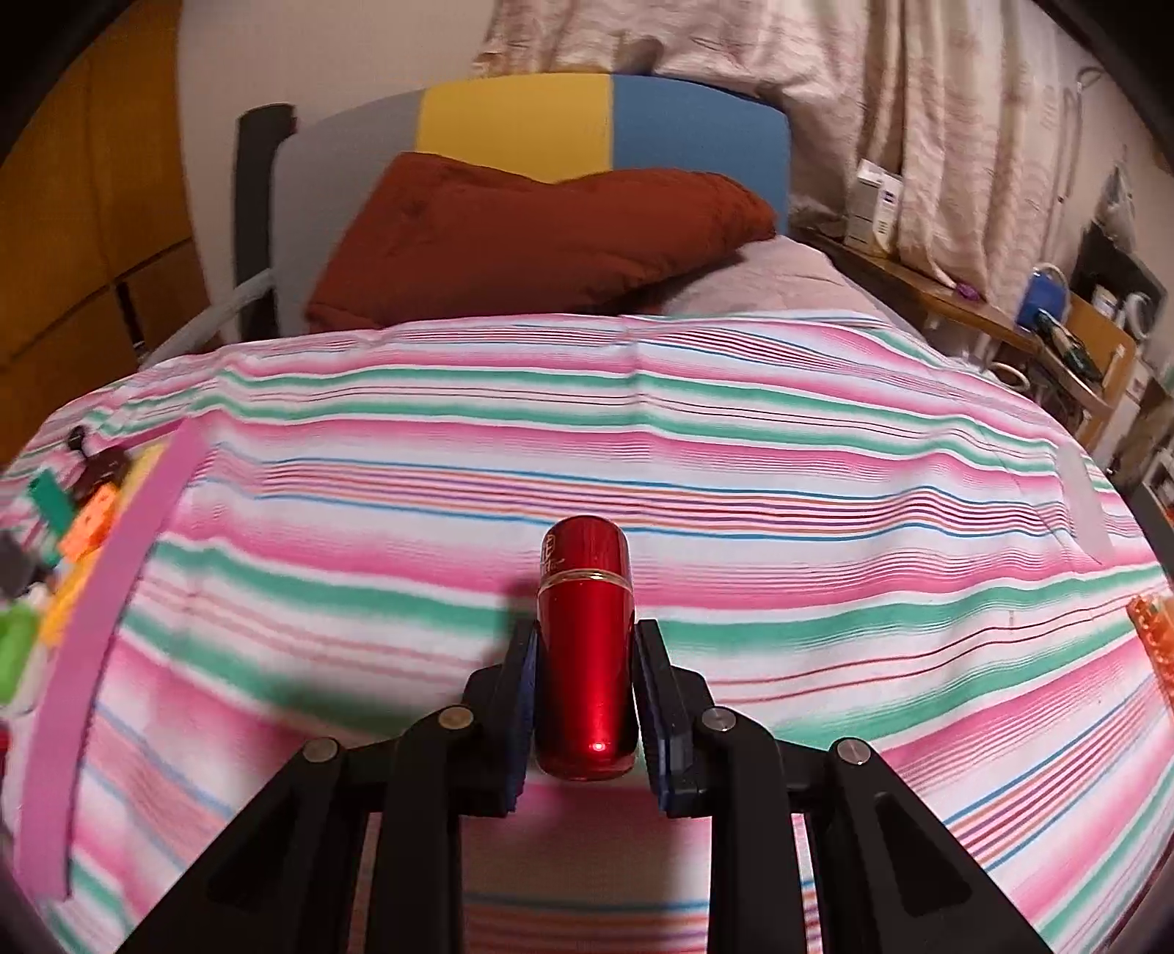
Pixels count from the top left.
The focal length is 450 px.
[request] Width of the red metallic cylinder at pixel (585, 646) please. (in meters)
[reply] ~0.023 m
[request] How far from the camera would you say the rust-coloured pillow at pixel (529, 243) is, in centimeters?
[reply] ~40.1 cm
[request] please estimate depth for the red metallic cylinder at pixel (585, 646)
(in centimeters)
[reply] ~10.3 cm
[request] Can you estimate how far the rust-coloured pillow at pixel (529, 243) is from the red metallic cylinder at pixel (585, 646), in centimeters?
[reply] ~43.2 cm
